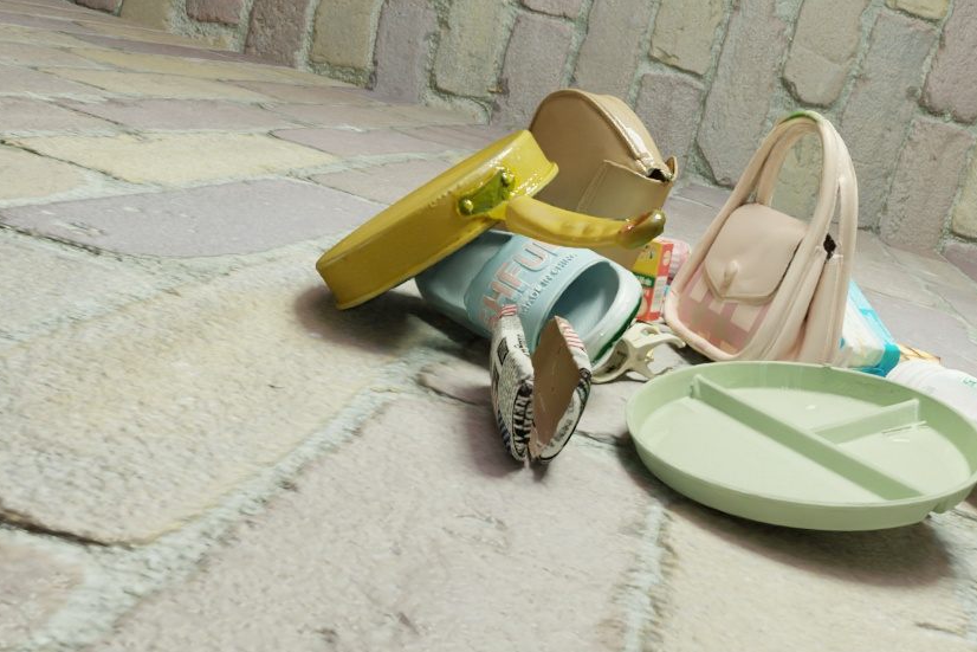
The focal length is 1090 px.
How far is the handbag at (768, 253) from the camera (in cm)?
95.7
